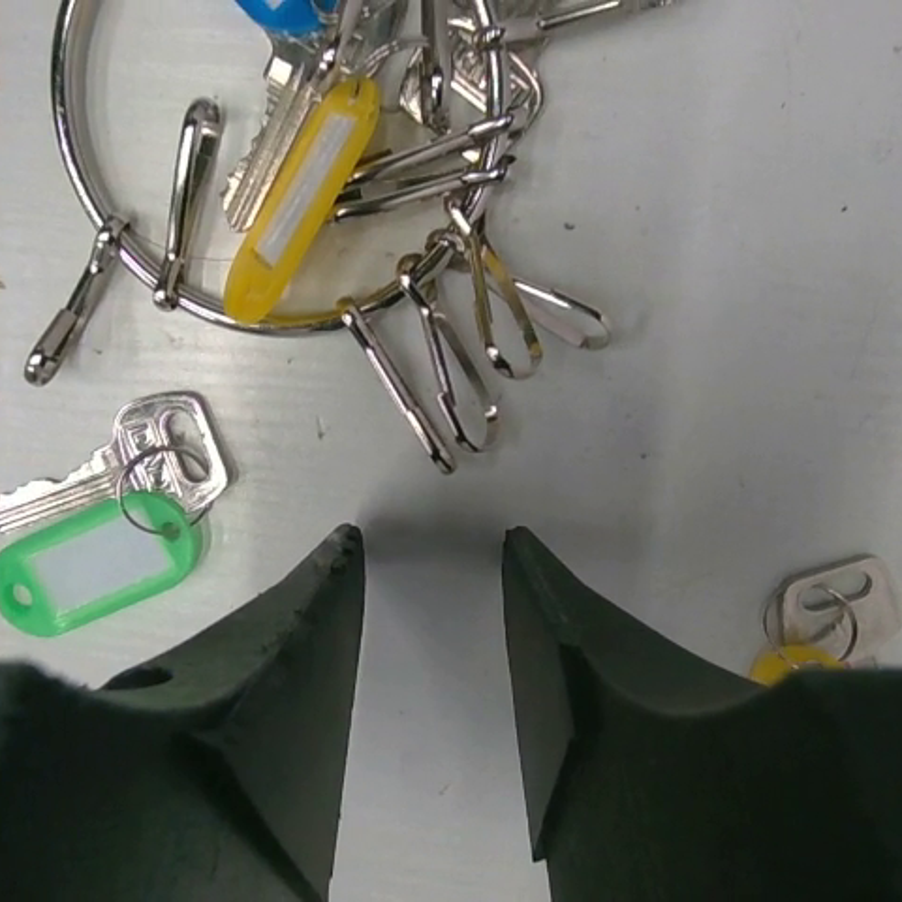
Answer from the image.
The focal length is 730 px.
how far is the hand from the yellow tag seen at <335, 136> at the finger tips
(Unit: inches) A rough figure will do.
3
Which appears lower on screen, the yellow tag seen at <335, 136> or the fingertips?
the fingertips
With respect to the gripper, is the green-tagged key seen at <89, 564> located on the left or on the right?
left
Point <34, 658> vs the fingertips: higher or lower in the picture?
lower
